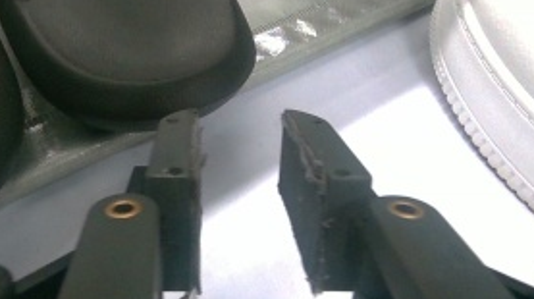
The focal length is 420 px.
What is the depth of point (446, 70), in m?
0.18
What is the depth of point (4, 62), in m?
0.14
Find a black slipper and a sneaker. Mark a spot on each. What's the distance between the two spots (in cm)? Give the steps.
Black slipper: pixel (124, 22), depth ≈ 14.9 cm
Sneaker: pixel (527, 12), depth ≈ 15.5 cm
Difference across the image ≈ 14.9 cm
Depth difference = 15.5 - 14.9 = 0.6 cm
Total distance = √(difference across the image² + depth difference²) = √(14.9² + 0.6²) = 14.9 cm
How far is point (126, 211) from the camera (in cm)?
7.8
